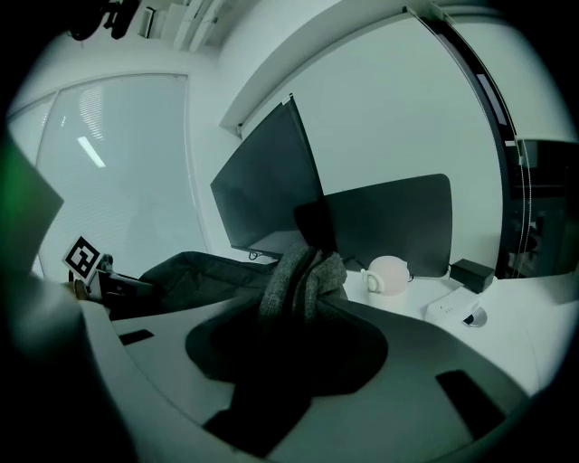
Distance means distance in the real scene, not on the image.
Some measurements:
**Question:** I'd like to know the distance between the spot at (289, 125) and the spot at (355, 205).
**Answer:** 24.6cm.

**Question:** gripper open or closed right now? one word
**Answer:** Closed

**Question:** Report the point-to-point distance between the spot at (213, 251) and the spot @ (389, 273).
**Answer:** 90.7cm.

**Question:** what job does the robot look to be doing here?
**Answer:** Handling a piece of grey fabric

**Question:** Let me know the depth of the spot @ (389, 273).
**Answer:** 16.2cm.

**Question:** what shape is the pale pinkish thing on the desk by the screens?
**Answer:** It's rounded, almost like a ball.

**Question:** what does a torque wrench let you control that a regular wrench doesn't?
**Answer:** How tight the bolt gets

